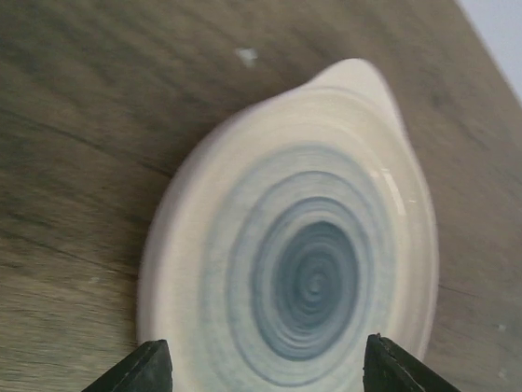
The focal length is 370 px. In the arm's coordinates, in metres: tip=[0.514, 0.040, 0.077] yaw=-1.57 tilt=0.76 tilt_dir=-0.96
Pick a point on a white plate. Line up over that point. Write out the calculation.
White plate: at (292, 243)
Going straight down, the gripper lands at: (179, 316)
Offset right in the image ~ 0.059 m
Offset up in the image ~ 0.025 m
Image right, in the arm's axes = (cos(yaw), sin(yaw)) = (cos(-1.57), sin(-1.57)) = (0.001, -1.000)
Image up, in the arm's axes = (-sin(yaw), cos(yaw)) = (1.000, 0.001)
Move = offset right * image right + offset up * image up = 0.059 * (0.001, -1.000) + 0.025 * (1.000, 0.001) = (0.025, -0.059) m
New position = tip + move = (0.514, 0.040) + (0.025, -0.059) = (0.539, -0.019) m
Distance to move = sqrt(0.025**2 + (-0.059)**2) = 0.064 m
Already lined up (within 0.02 m)? 0.064 >= 0.02, so no
